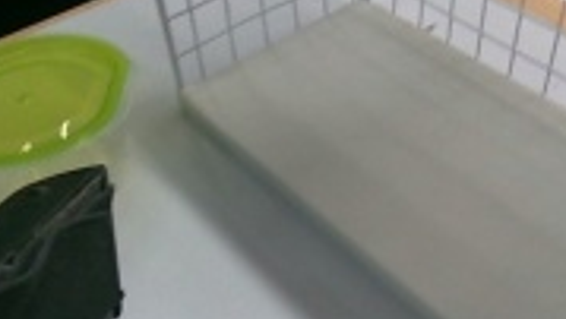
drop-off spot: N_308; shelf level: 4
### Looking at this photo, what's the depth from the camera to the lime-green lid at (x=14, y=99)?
368 mm.

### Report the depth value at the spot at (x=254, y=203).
366 mm.

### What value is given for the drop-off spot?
N_308

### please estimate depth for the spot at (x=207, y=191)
378 mm.

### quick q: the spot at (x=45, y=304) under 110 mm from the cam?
Yes.

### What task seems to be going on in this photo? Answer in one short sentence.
No clear task is visible; a few items are just resting on a pale tabletop.

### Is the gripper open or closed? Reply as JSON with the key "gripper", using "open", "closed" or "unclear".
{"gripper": "unclear"}

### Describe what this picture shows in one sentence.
A blurry view of a pale tabletop with a lime-green plastic item, a dark object at the lower left, and a flat greyish slab or board beside a wire grid.

